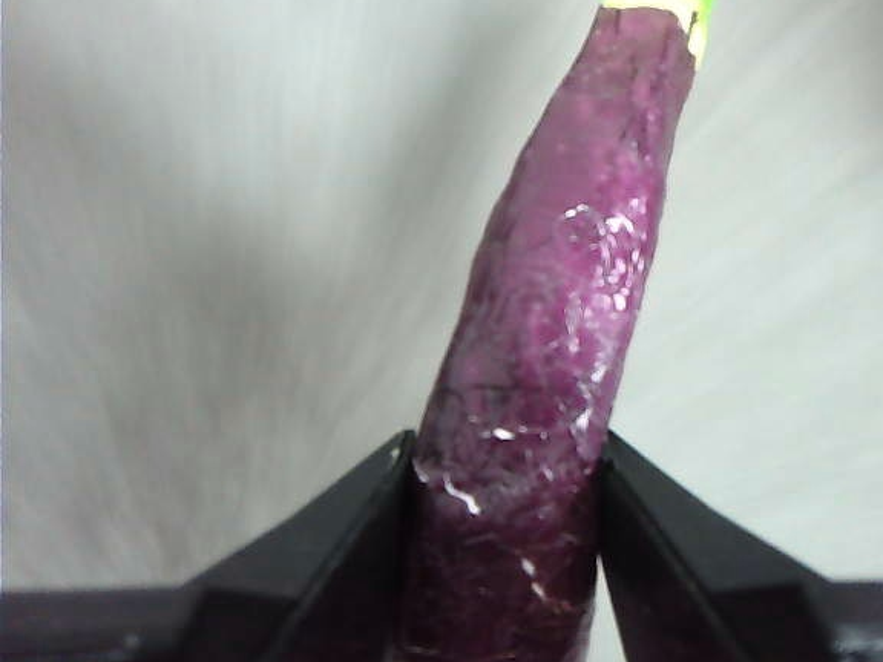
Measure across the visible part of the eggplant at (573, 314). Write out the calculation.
True size ≈ 2.7 cm
Endpoints: (467, 293), (634, 326)
Apparent size = √((634 − 467)² + (326 − 293)²) = 170 px
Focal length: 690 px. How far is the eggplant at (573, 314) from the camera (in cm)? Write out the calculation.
Distance from the camera = focal length × true size / apparent size = 690 × 2.7 / 170 = 11.0 cm
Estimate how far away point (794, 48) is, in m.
0.223
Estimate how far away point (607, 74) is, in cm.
11.9
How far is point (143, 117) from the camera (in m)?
0.193
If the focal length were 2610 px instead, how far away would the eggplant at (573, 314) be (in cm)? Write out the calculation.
Distance from the camera = focal length × true size / apparent size = 2610 × 2.7 / 170 = 41.5 cm
